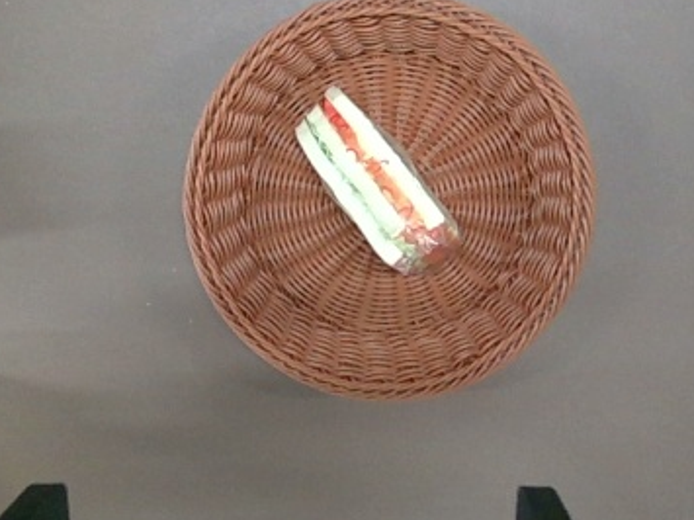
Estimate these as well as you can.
the sandwich located at [374, 184] or the surface at [284, 124] in front:
the sandwich located at [374, 184]
the basket located at [241, 235] distance from lens:
58.3 centimeters
the surface at [4, 165] distance from viewpoint:
60.0 centimeters
viewer distance to the surface at [94, 517]:
65.1 centimeters
estimated depth of the surface at [587, 509]:
64.0 centimeters
greater camera distance (the surface at [247, 86], the surface at [122, 479]):
the surface at [122, 479]
